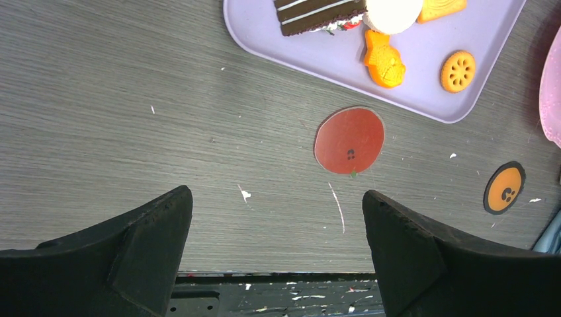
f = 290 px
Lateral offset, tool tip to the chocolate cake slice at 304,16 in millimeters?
right: 23 millimeters

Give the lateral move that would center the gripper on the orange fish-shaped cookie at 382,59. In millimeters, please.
right: 101 millimeters

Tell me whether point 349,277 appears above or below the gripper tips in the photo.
below

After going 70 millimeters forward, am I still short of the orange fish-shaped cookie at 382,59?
yes

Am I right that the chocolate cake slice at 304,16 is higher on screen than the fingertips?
yes

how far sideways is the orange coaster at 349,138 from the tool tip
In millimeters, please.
right: 79 millimeters

